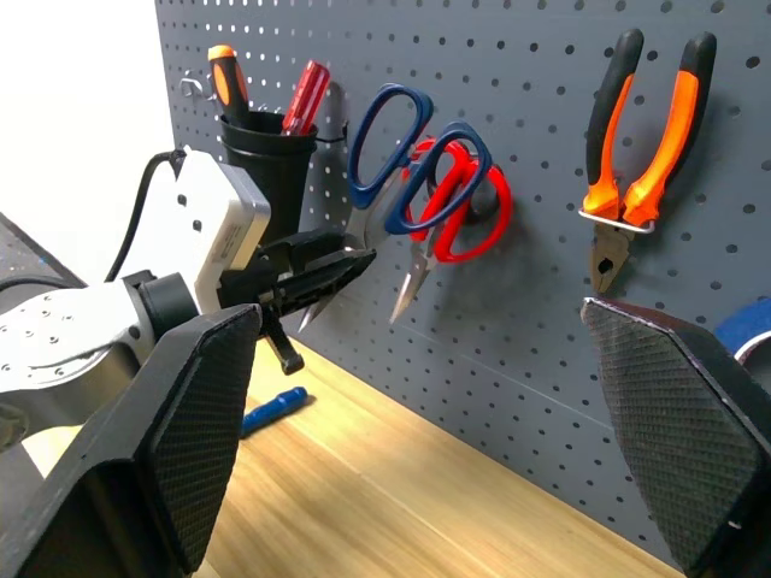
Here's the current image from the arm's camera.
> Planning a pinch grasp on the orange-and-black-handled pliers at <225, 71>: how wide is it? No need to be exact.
Around 23 mm
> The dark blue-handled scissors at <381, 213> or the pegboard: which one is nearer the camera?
The dark blue-handled scissors
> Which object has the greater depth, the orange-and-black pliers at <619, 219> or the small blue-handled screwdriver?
The small blue-handled screwdriver
